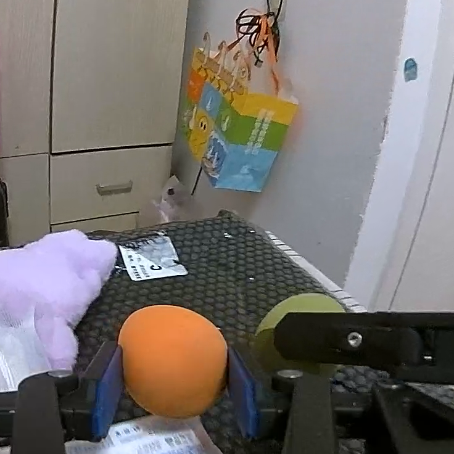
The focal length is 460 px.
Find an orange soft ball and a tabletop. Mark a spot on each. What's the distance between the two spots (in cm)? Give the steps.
Orange soft ball: pixel (171, 358), depth ≈ 14.1 cm
Tabletop: pixel (227, 265), depth ≈ 33.5 cm
Difference in the image plane ≈ 4.6 cm
Depth difference = 33.5 − 14.1 = 19.4 cm
Distance = √(difference in the image plane² + depth difference²) = √(4.6² + 19.4²) = 19.9 cm
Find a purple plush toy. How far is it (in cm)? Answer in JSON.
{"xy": [35, 284], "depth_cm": 23.7}
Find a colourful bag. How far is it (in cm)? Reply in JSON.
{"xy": [238, 136], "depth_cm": 79.6}
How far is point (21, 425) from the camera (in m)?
0.079
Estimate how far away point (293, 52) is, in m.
0.788
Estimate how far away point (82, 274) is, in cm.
26.6
